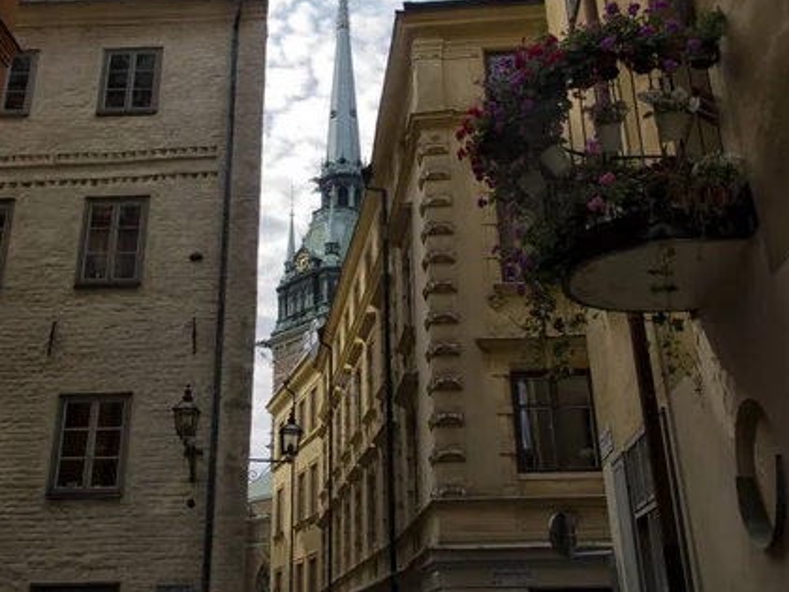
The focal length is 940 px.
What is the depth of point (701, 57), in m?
5.680
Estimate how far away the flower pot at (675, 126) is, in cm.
539.8
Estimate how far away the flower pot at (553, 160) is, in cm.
571.5
